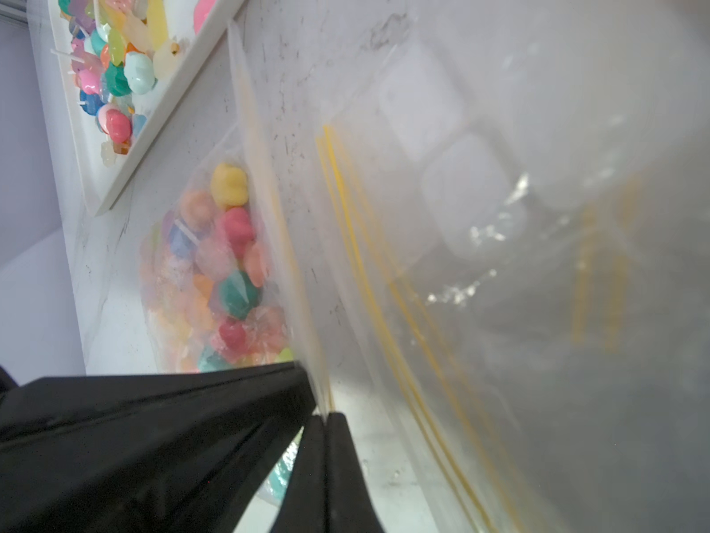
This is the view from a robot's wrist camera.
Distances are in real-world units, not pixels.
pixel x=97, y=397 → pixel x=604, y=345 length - 127 mm
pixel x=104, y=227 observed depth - 318 mm
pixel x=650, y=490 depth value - 75 mm
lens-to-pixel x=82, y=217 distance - 384 mm
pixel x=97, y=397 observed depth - 74 mm
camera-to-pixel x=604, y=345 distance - 76 mm
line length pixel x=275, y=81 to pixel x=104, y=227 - 323 mm
